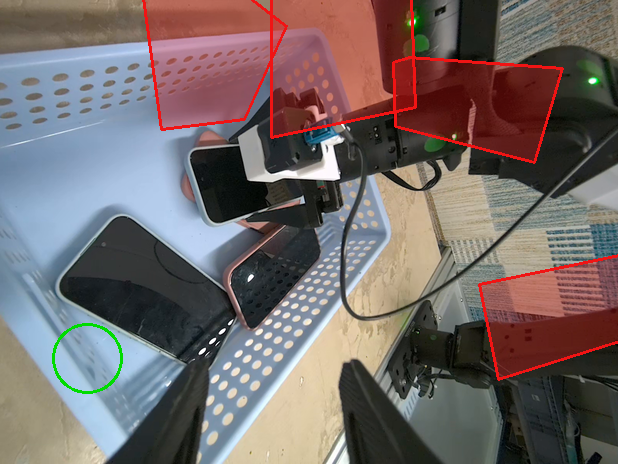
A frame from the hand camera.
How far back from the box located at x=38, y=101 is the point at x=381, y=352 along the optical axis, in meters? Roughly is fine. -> 0.33 metres
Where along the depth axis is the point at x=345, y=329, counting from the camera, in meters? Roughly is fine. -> 0.40 metres
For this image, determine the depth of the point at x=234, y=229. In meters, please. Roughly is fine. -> 0.28 metres
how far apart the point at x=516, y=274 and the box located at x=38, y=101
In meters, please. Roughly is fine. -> 0.84 metres
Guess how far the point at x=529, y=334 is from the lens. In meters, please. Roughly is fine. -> 0.41 metres
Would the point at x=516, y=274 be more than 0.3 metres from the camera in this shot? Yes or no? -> yes
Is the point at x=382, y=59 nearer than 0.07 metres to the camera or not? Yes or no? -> no
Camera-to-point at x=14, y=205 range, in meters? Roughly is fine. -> 0.15 metres
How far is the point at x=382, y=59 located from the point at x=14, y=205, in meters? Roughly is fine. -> 0.27 metres
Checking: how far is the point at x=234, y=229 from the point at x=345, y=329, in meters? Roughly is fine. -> 0.23 metres
